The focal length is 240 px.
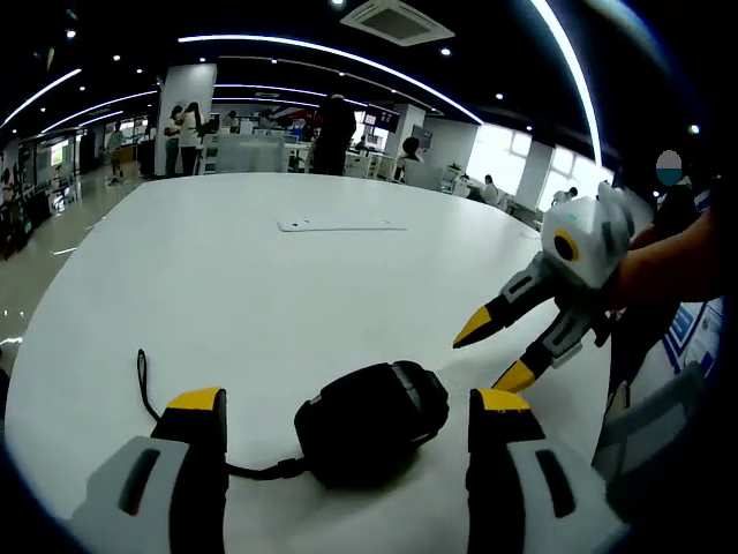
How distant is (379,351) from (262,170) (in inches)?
59.38

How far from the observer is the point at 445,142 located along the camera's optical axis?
5965 millimetres

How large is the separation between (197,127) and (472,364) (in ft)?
12.577

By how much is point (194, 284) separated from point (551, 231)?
0.366 metres

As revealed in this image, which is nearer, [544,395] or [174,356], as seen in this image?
[174,356]

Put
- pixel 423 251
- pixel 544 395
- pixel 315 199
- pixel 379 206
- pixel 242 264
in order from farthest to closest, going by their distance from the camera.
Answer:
pixel 379 206, pixel 315 199, pixel 423 251, pixel 242 264, pixel 544 395

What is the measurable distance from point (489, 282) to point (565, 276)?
10.71 inches

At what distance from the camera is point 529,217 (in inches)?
175.11

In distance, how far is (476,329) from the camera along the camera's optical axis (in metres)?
0.212

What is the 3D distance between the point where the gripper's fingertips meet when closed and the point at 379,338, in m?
0.130

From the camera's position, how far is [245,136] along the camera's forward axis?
4.057ft

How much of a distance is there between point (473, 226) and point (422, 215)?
0.746ft

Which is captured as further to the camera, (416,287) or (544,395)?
(416,287)

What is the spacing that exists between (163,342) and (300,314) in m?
0.147

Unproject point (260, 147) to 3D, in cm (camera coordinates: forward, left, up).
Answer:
(130.5, 64.3, 86.8)

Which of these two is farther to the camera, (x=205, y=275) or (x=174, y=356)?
(x=205, y=275)

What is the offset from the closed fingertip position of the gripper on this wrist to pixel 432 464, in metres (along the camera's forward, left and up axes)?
(0.022, -0.051, -0.077)

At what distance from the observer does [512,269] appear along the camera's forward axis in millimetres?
532

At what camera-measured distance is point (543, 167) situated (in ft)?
13.116

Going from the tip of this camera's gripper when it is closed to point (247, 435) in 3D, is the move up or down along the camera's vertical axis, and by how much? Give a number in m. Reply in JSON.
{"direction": "down", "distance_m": 0.048}

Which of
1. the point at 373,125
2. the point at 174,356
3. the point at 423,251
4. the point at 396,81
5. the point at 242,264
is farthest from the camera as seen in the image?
the point at 396,81

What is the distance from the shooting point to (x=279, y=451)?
5.04 inches

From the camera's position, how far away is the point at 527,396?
202 millimetres

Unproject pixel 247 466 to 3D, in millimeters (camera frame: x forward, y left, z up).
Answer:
(111, 73, -120)

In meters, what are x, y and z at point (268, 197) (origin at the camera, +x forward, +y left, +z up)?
(0.568, 0.235, 0.215)

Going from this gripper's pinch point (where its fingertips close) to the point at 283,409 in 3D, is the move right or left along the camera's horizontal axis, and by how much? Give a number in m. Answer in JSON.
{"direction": "left", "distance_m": 0.060}

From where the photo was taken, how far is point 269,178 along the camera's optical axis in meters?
0.784
